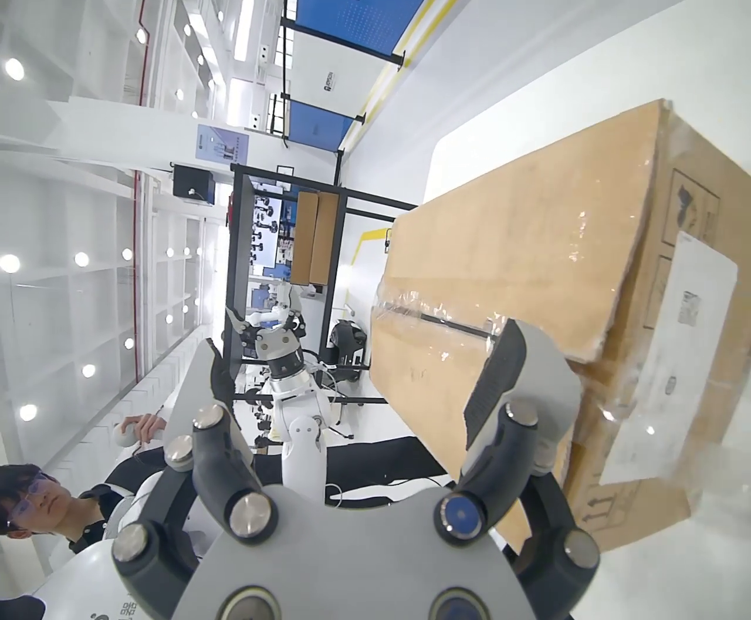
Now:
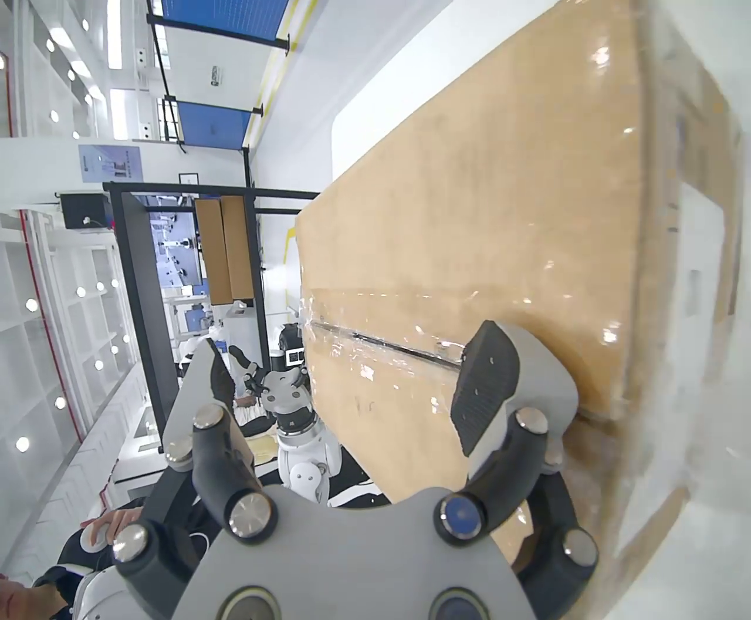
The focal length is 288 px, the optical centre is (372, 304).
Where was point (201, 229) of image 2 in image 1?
[298, 218]
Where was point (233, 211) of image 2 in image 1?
[328, 206]
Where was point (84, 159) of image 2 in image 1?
[200, 138]
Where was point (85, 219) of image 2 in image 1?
[191, 191]
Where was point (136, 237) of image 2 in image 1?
[244, 214]
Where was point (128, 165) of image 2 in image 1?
[237, 150]
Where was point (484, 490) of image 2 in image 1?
on the gripper
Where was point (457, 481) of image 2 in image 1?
hidden
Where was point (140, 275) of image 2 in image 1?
[240, 246]
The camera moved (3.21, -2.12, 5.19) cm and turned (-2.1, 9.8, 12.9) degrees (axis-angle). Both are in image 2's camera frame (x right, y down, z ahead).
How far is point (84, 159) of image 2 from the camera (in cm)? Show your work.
Match in image 1: (200, 138)
Lens distortion: too large to triangulate
Depth by eye ≈ 257.0 cm
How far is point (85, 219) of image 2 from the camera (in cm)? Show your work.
Match in image 1: (191, 191)
Lens distortion: too large to triangulate
Depth by eye ≈ 271.7 cm
